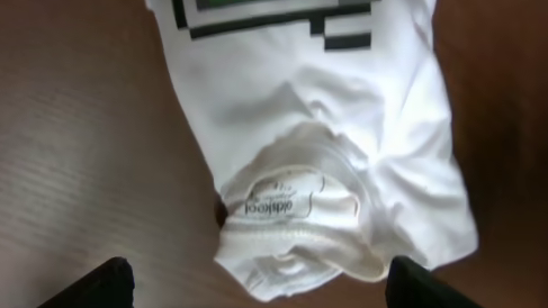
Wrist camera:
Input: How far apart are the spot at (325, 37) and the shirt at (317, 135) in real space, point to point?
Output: 5.6 cm
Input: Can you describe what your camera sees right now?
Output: A crumpled piece of white fabric, which looks like a garment, lies on a dark brown surface. It has bold black markings near the top of the view and a small label with dark lettering in its folds. Two dark gripper fingertips show at the bottom corners.
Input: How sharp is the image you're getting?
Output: Somewhat blurry and soft.
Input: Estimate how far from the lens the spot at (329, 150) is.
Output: About 22.1 cm.
